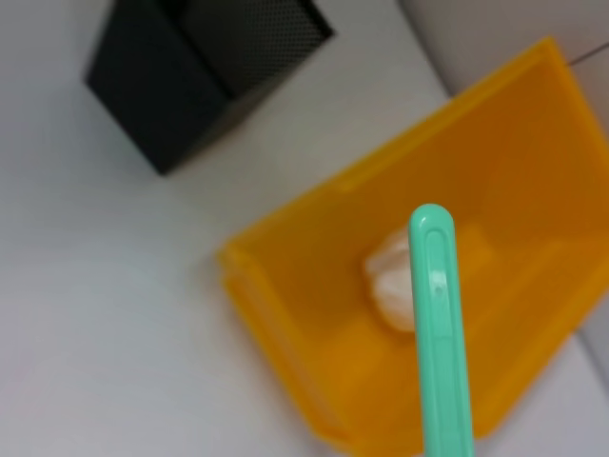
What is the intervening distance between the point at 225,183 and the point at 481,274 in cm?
21.9

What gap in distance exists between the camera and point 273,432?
35.1 cm

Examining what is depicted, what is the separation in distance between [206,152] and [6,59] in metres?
0.117

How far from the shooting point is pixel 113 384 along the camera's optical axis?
1.014ft

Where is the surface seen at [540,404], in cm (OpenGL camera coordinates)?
(19.2, -14.5, -48.5)

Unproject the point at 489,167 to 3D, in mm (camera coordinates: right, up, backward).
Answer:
(139, 49, -449)

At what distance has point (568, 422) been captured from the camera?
0.500m

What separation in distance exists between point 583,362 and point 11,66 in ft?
1.655

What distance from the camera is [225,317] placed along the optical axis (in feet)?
1.141

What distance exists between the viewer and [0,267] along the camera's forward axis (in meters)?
0.289

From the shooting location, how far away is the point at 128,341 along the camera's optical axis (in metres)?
0.316

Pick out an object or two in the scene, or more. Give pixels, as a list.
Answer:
- knife [440,328]

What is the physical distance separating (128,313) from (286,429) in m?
0.121

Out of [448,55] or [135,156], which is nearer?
[135,156]

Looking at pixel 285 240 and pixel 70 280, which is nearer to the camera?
pixel 70 280

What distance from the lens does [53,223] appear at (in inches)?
12.01

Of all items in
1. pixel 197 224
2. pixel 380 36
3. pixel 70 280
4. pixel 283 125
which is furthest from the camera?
pixel 380 36

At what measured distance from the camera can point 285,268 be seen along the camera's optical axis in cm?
37.5
